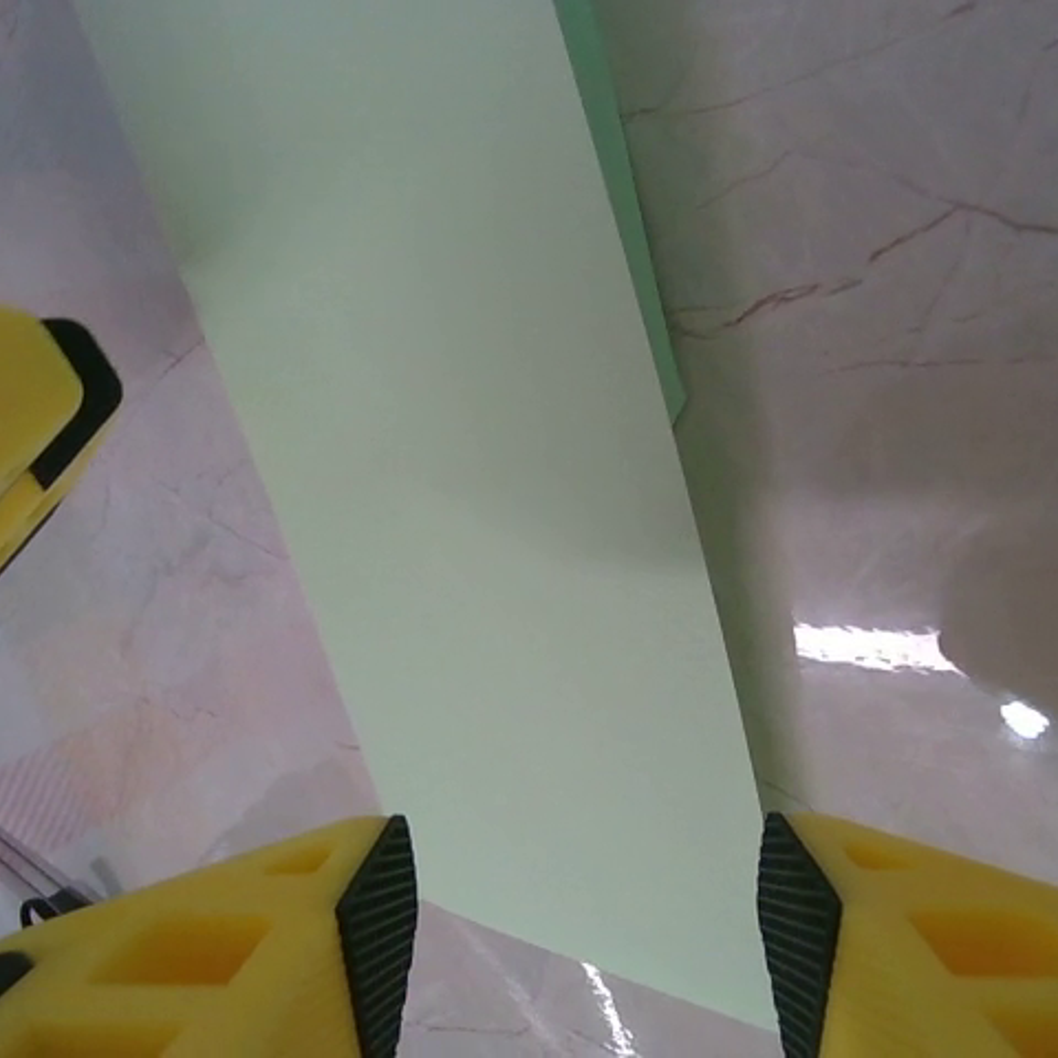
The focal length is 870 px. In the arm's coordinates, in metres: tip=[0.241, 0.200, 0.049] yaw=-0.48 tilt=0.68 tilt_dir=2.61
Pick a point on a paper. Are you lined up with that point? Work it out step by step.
Paper: at (450, 508)
Where the gripper would land if lowered straight down: (769, 684)
Gap right in the picture: about -0.058 m
Gap up in the picture: about 0.014 m
Picture right, in the arm's axes = (cos(yaw), sin(yaw)) = (cos(-0.48), sin(-0.48)) = (0.887, -0.462)
Picture up, in the arm's axes = (-sin(yaw), cos(yaw)) = (0.462, 0.887)
Move = gap right * picture right + gap up * picture up = -0.058 * (0.887, -0.462) + 0.014 * (0.462, 0.887) = (-0.045, 0.039) m
Goal = tip + move = (0.241, 0.200) + (-0.045, 0.039) = (0.196, 0.239) m
Length of the move = sqrt((-0.045)^2 + 0.039^2) = 0.060 m
Lined up (within 0.02 m)? 0.060 >= 0.02, so no
